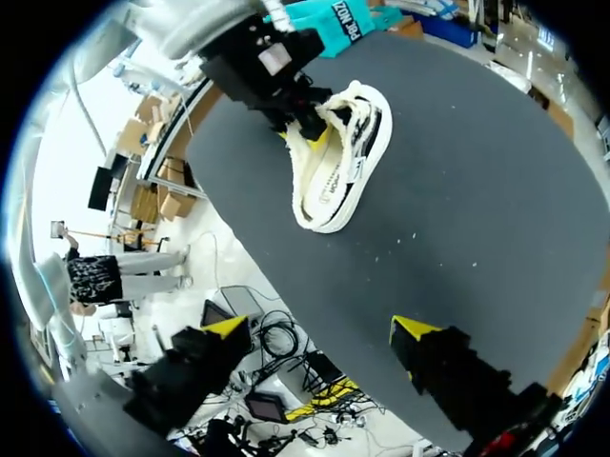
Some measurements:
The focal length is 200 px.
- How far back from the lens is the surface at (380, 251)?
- About 26.8cm
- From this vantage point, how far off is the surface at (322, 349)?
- About 28.5cm
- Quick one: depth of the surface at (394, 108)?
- About 27.8cm
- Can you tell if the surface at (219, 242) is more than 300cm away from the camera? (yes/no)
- No
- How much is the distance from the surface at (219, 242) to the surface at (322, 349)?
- About 148.1cm
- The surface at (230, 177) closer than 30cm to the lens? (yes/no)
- No
